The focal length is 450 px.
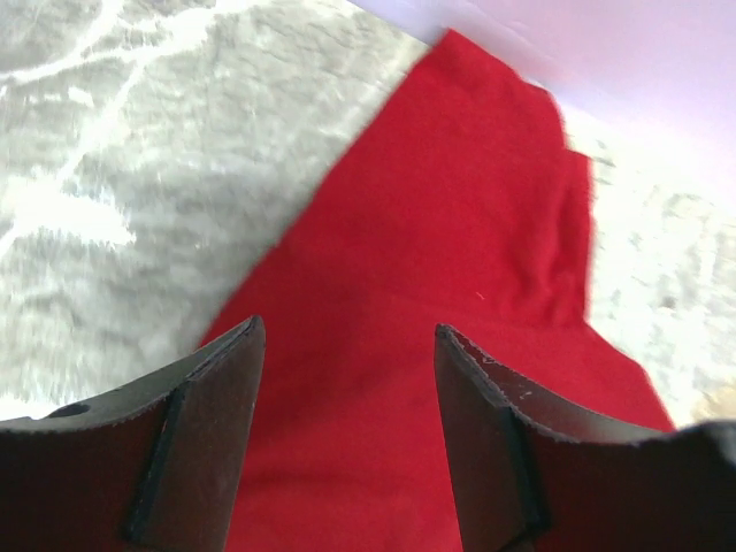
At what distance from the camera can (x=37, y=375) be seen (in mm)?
183

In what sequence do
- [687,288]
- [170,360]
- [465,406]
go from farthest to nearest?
[687,288]
[170,360]
[465,406]

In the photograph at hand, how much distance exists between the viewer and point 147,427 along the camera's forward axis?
0.072 m

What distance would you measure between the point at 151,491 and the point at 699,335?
43.0 cm

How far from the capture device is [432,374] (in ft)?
0.841

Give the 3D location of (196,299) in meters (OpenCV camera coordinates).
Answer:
(-0.078, 0.009, 0.205)

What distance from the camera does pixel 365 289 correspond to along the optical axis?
238mm

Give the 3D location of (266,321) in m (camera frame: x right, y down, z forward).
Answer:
(-0.049, 0.021, 0.219)

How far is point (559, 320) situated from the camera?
0.295 metres

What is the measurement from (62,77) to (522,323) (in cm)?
26.5

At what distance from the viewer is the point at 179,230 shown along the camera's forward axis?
0.199 m

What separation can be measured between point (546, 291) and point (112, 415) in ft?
0.871

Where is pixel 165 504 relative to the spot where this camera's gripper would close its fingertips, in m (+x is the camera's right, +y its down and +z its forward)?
(-0.029, 0.022, -0.071)

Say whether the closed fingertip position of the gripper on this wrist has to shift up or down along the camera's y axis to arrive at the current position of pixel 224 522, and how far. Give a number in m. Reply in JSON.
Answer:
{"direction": "down", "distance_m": 0.043}

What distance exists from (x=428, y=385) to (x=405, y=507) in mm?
73

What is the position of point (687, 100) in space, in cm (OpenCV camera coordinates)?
(17.6, -9.8, 24.4)

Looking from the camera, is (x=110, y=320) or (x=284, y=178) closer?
(x=110, y=320)

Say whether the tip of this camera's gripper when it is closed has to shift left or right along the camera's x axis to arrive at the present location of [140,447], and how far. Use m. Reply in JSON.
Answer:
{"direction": "left", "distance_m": 0.029}

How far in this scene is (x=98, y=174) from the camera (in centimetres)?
18.4

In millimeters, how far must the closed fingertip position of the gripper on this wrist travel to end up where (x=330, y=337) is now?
84

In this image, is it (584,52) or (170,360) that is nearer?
(170,360)

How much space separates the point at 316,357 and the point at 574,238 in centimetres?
18.1

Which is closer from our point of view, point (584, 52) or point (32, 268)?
point (32, 268)

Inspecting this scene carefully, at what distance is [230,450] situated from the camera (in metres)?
0.114

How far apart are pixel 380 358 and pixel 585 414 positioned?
169 millimetres

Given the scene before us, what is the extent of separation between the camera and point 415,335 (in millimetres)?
251

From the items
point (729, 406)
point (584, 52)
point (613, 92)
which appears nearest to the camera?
point (584, 52)
